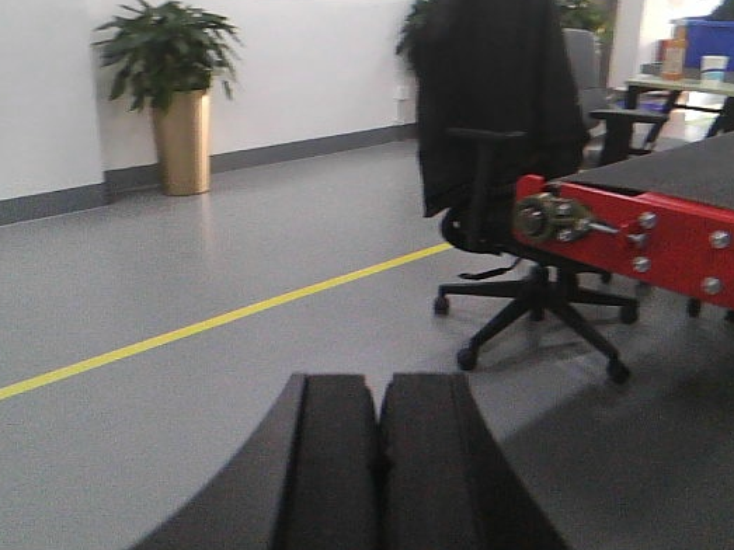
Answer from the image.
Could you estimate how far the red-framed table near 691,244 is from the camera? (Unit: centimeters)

80.8 centimeters.

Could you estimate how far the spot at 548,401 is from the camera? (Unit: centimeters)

182.5 centimeters.

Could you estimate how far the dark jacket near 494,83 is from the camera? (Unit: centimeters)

163.6 centimeters.

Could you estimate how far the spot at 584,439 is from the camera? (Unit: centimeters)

167.8 centimeters.

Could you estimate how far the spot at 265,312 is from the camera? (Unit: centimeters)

232.9 centimeters.

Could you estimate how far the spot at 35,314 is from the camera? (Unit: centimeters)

233.5 centimeters.

